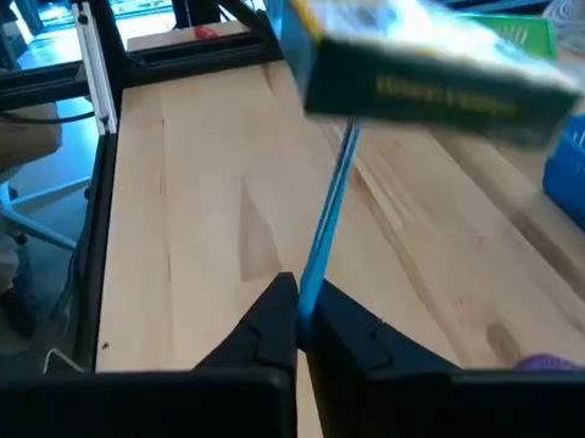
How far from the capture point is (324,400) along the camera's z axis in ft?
0.265

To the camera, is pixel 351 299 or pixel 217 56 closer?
pixel 351 299

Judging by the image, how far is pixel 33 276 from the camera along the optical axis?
4.028ft

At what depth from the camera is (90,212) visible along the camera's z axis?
1.129 ft

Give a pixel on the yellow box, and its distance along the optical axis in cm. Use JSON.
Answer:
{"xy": [436, 73], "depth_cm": 4.7}

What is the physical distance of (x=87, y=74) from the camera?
1.599 ft

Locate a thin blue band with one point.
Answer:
(327, 207)

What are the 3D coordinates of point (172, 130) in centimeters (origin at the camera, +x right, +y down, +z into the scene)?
(-13.5, -9.9, 43.5)

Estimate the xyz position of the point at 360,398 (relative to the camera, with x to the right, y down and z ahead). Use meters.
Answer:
(0.010, 0.027, 0.061)

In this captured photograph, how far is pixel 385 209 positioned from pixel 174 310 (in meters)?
0.184

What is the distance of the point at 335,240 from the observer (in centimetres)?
31.2

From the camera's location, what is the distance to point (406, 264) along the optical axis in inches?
11.48

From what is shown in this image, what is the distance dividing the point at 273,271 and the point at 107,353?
0.124 meters

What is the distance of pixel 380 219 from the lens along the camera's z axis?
324mm

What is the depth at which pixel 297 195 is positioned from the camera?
35.0cm

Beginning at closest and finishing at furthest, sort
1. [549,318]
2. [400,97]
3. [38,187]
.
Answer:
[400,97] < [549,318] < [38,187]

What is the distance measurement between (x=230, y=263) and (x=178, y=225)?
6.5cm

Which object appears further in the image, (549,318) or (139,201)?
(139,201)

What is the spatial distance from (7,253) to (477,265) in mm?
1230
